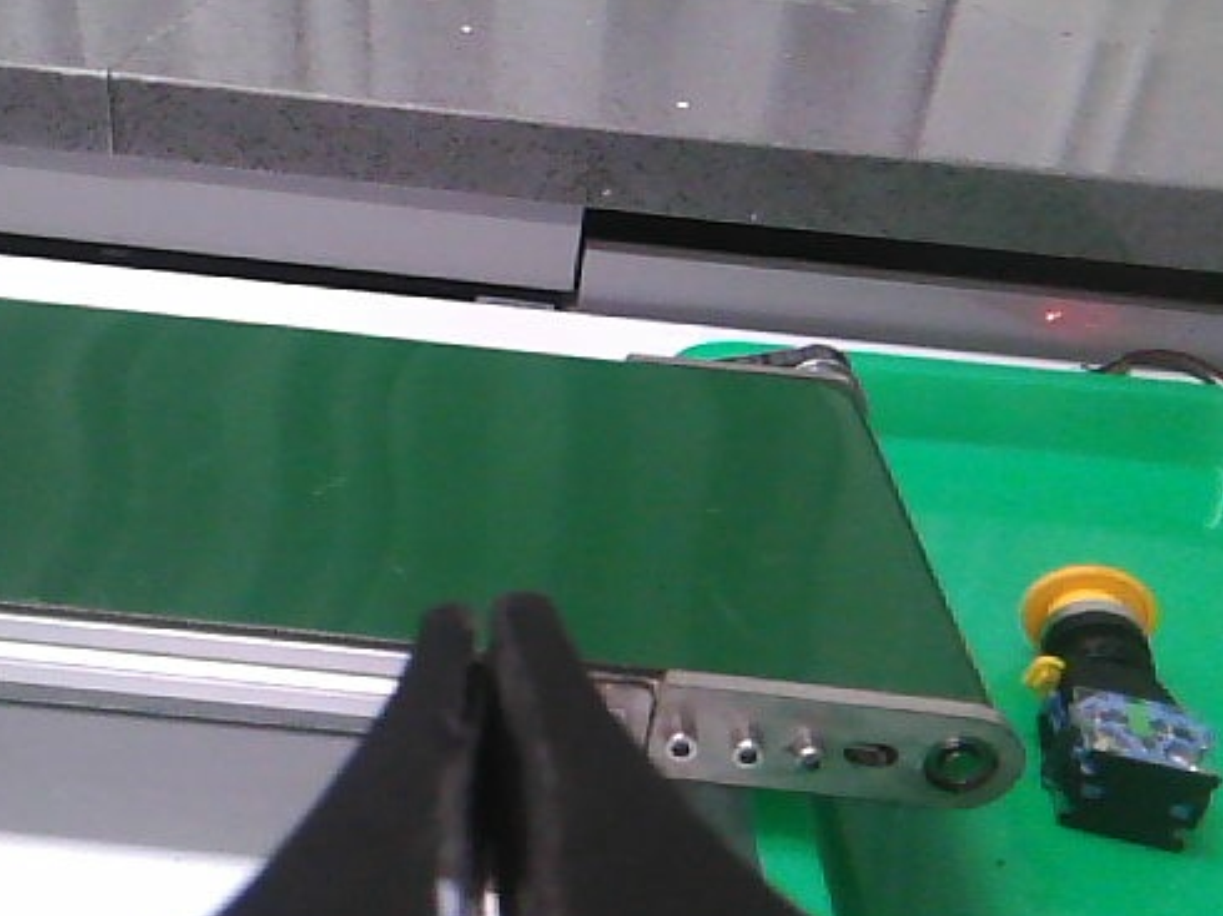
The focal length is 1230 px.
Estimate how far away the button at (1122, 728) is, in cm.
36.0
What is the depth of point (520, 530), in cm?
31.5
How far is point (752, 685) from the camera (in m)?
0.268
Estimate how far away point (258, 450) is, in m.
0.338
